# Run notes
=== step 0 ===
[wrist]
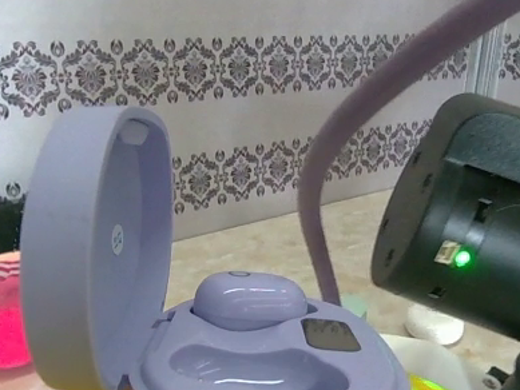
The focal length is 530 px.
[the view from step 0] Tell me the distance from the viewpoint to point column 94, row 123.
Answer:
about 64 mm
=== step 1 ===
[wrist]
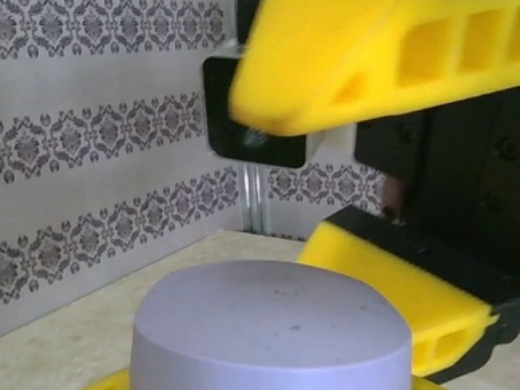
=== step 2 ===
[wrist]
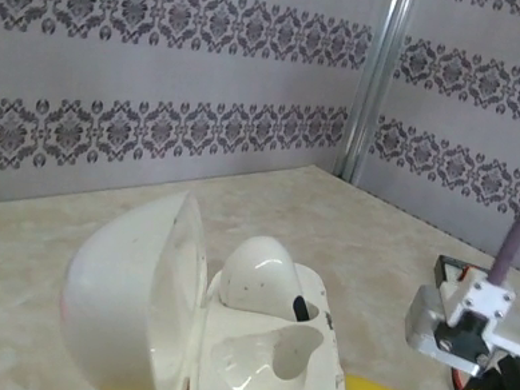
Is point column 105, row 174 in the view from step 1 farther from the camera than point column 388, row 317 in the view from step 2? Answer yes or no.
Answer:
yes
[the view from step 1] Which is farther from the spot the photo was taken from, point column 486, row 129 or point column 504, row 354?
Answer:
point column 504, row 354
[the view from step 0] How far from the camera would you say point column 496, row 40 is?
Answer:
about 852 mm
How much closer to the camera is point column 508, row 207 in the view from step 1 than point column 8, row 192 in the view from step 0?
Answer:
382 mm
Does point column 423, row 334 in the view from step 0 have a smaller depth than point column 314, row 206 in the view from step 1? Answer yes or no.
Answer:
yes
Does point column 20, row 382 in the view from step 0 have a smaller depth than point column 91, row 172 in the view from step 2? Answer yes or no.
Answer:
yes
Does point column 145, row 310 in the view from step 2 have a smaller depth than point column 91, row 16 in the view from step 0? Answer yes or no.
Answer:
yes
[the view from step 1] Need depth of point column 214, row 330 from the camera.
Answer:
about 65 mm
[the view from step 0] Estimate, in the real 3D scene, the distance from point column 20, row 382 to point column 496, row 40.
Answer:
about 826 mm
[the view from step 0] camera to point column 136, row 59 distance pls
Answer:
about 566 mm
